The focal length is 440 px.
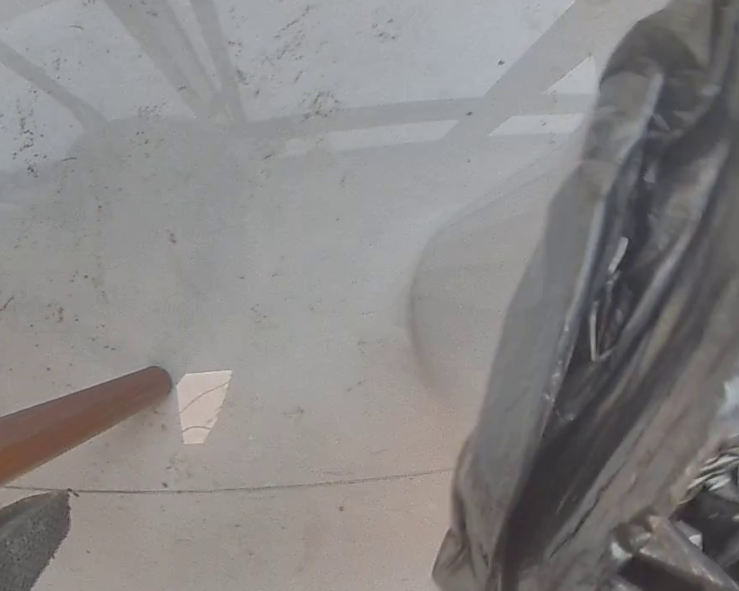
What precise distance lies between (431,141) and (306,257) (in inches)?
5.36

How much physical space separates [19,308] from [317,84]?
32.4cm

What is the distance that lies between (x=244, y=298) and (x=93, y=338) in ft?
0.449

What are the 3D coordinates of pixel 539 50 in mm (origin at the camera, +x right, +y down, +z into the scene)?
(158, -210, 355)

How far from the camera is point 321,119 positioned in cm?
33.2

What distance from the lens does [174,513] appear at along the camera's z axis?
1.114 feet

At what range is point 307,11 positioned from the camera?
324 millimetres

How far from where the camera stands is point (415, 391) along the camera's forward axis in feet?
1.171

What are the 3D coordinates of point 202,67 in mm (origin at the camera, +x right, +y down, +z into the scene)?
(-129, -189, 315)

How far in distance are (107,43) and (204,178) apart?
15.9 centimetres

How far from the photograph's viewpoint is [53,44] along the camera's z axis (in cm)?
29.1

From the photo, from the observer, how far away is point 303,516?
0.354 metres

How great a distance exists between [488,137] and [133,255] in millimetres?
307

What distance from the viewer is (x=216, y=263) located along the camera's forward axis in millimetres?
327

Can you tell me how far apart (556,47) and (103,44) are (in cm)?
40.0

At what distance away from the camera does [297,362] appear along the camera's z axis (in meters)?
0.342

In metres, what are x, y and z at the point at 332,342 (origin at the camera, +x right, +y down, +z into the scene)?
(-0.028, 0.037, 0.345)

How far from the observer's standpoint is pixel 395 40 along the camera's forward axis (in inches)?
13.23
